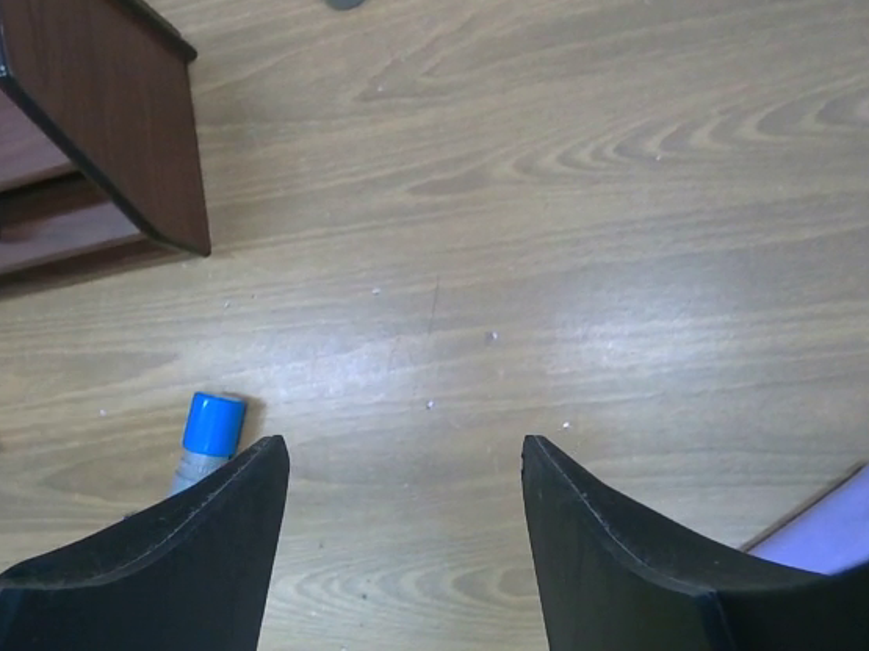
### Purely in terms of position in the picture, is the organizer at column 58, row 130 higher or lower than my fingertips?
Higher

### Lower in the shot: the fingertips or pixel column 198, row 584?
Pixel column 198, row 584

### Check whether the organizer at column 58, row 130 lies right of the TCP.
No

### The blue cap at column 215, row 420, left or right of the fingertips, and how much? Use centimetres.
10.6 cm to the left

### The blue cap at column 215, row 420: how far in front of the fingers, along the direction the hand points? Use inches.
Approximately 4.4 in

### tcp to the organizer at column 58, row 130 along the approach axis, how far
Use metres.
Approximately 0.163 m

